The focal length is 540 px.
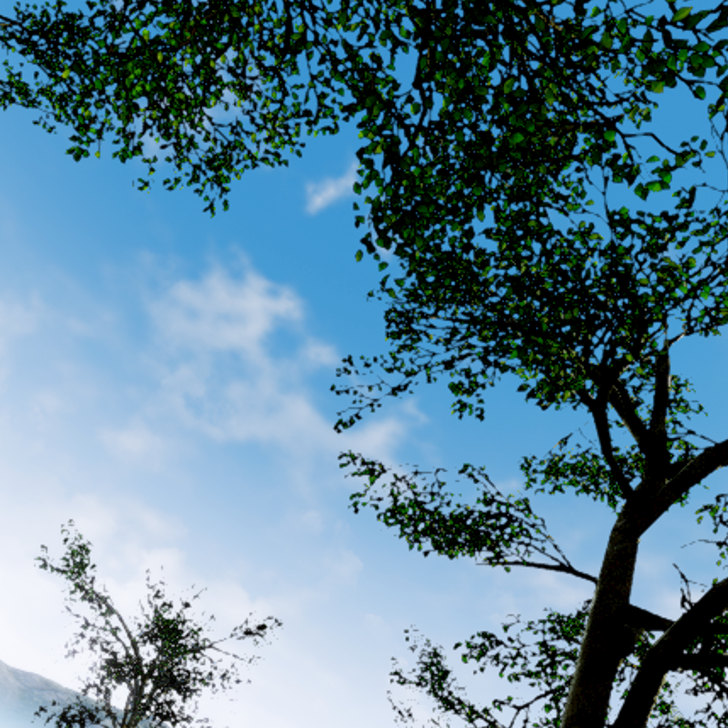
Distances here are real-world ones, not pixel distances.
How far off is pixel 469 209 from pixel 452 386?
176 inches

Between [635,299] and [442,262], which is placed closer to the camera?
[635,299]

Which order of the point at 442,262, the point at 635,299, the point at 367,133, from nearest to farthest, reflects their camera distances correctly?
1. the point at 367,133
2. the point at 635,299
3. the point at 442,262

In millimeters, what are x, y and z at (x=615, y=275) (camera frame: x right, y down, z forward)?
(4038, -1437, 9268)

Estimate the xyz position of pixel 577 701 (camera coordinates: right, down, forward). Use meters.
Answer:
(2.93, 4.70, 7.78)

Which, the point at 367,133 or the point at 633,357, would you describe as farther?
the point at 633,357

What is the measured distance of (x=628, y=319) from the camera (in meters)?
9.63

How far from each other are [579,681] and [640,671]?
88 cm

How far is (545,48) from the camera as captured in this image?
7.53 metres

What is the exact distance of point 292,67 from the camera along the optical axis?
13.6 meters

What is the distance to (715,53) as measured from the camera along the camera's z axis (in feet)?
25.5

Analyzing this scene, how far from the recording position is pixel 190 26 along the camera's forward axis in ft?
36.6

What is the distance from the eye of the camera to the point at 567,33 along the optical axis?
8.20 meters

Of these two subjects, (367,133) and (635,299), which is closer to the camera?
(367,133)

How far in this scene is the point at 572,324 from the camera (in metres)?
8.49

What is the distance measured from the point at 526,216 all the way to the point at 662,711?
14.9 metres

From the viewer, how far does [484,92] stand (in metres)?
7.79

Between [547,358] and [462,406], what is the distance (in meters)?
3.48

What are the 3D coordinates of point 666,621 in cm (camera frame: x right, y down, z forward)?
(447, 387, 850)

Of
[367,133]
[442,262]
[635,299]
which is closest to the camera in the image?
[367,133]

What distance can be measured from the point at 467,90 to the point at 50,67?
28627 millimetres

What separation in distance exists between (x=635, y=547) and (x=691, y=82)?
687cm

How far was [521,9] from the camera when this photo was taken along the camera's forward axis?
23.9 ft
